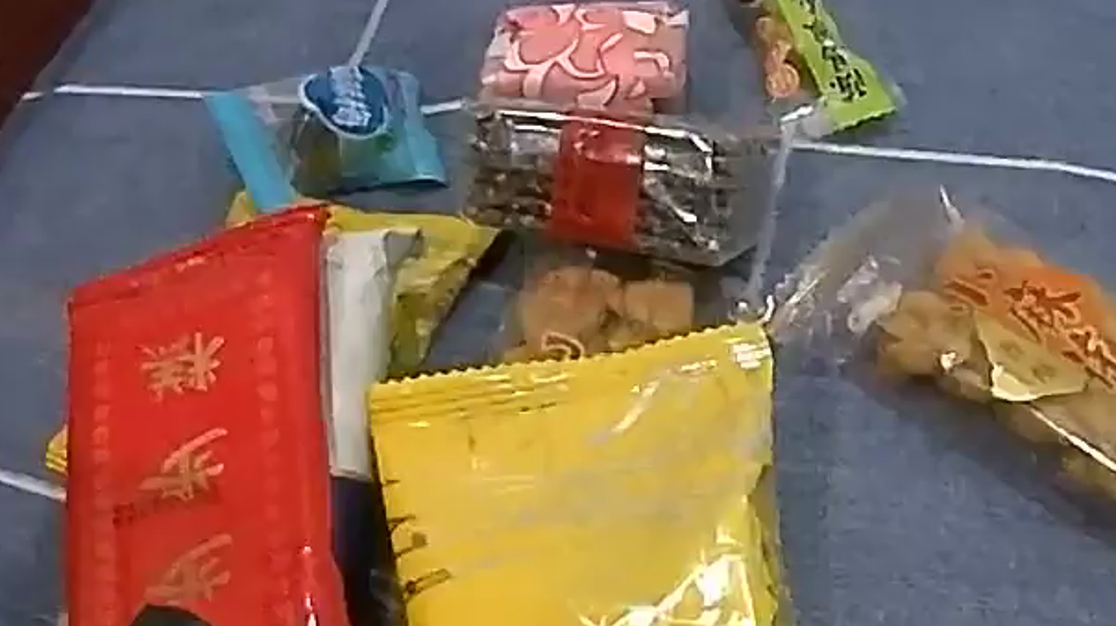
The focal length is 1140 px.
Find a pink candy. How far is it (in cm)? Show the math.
Location: (584, 60)
Endpoints: (483, 59), (686, 59)
Apparent size = 686 − 483 = 203 px
Actual size ≈ 4.9 cm
Distance = focal length × actual size ÷ apparent size = 1140 × 4.9 ÷ 203 = 27.5 cm
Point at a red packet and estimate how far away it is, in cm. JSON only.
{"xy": [206, 493], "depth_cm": 17.9}
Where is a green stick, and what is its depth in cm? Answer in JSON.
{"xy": [806, 32], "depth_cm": 27.9}
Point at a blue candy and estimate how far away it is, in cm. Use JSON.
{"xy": [335, 124], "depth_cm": 25.8}
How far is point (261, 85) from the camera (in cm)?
30.1
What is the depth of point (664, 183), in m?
0.225
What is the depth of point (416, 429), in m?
0.197
